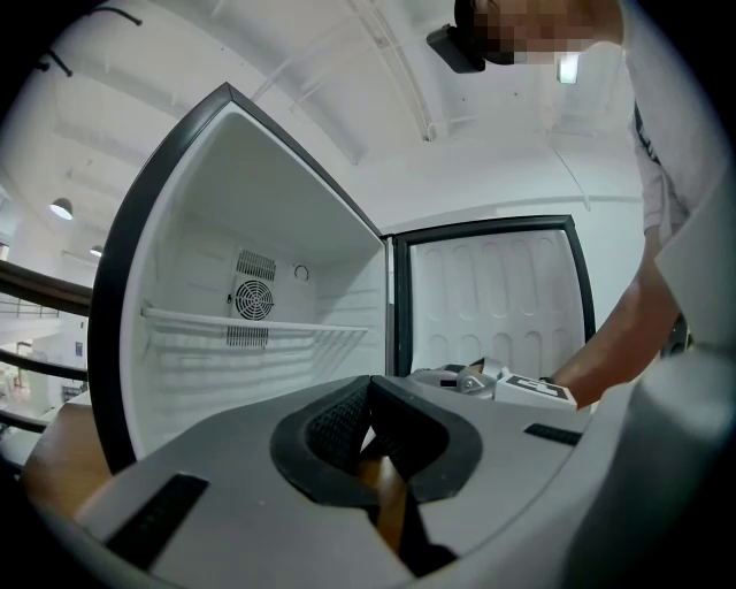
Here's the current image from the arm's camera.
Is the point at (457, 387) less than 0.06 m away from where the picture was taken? nope
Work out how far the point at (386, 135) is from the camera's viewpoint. about 2.311 m
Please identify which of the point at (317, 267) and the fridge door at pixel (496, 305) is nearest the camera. the fridge door at pixel (496, 305)
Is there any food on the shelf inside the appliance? No, the shelf has no food on it.
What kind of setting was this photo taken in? It was taken indoors, in a bright room with white walls and a high white ceiling.
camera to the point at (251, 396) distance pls about 0.295 m
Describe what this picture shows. A wide-angle view from a gripper shows an open, empty small fridge with a white interior and dark edges, while a person in a white top reaches in from the right.
